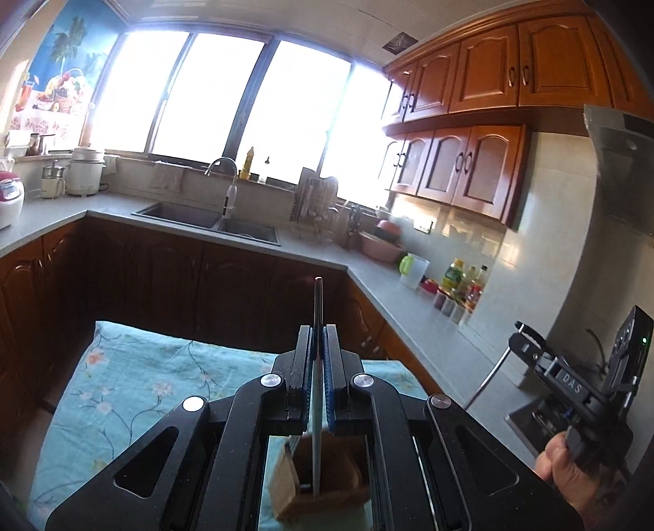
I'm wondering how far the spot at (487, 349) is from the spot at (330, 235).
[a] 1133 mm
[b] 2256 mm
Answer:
[a] 1133 mm
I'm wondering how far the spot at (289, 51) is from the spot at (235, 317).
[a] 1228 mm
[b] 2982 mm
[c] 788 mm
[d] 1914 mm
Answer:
[d] 1914 mm
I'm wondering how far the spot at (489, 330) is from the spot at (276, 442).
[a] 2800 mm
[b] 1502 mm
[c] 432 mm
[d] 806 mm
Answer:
[d] 806 mm
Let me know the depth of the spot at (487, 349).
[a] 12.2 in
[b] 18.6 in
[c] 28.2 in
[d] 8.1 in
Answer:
[c] 28.2 in
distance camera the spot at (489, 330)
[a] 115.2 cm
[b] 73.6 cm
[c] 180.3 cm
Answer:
[b] 73.6 cm
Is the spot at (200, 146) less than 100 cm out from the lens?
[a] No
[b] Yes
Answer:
[a] No
